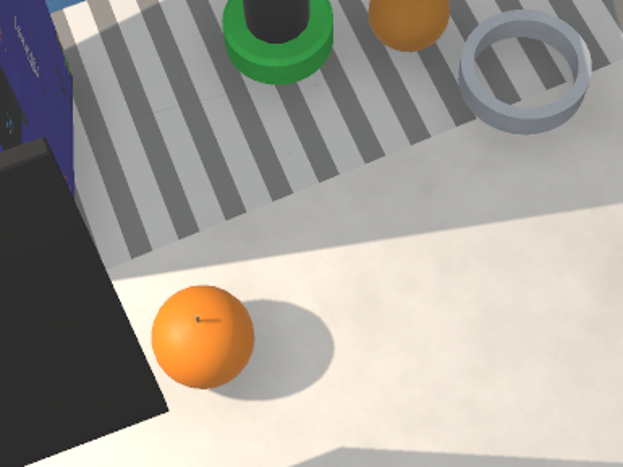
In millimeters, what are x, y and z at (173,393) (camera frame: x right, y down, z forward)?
(-95, 111, 854)

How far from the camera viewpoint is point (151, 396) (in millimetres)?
716

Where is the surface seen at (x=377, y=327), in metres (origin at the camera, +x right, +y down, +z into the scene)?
(0.046, 0.065, 0.871)

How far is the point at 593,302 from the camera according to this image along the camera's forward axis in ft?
2.872

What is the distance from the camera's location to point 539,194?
2.982ft

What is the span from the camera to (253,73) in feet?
3.084

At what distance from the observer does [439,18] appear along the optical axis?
3.024ft

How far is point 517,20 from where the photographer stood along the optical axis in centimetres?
94.1

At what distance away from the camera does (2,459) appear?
2.343 ft

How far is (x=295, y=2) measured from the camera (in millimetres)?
885

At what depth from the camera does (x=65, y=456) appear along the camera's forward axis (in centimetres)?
83.8
